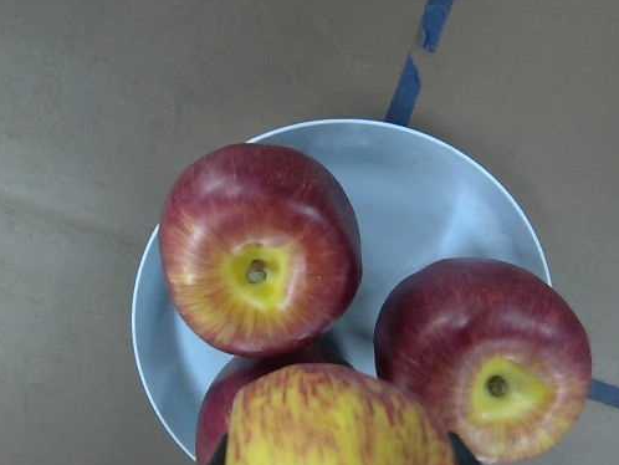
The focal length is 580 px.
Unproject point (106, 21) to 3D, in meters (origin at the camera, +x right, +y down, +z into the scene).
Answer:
(-0.086, -0.089, 0.247)

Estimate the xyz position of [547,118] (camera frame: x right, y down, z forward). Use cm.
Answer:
(10.2, -4.9, 25.3)

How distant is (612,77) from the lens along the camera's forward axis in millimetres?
250

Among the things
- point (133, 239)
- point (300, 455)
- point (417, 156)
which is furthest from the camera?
point (133, 239)

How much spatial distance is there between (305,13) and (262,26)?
0.061ft

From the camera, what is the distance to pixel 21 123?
25.4 cm

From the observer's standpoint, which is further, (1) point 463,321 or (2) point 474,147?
(2) point 474,147

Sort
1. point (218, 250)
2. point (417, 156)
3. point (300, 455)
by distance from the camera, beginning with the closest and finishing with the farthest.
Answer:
point (300, 455) < point (218, 250) < point (417, 156)

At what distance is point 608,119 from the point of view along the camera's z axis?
25.3 centimetres

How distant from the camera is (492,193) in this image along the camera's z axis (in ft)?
0.80

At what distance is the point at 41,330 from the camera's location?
10.73 inches

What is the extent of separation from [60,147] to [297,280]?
0.440ft

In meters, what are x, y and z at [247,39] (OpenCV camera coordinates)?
(-0.026, -0.082, 0.247)

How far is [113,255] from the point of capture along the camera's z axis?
10.46 inches

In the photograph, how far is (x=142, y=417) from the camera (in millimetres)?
281

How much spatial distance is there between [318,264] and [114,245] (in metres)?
0.12

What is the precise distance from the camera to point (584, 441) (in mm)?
282

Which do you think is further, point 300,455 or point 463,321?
point 463,321

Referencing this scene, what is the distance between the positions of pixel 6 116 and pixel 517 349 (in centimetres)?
23.2

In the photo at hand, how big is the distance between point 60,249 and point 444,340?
0.18 metres

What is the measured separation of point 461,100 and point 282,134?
80 millimetres

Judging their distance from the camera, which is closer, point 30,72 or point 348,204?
point 348,204

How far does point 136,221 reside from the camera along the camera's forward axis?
0.26 metres
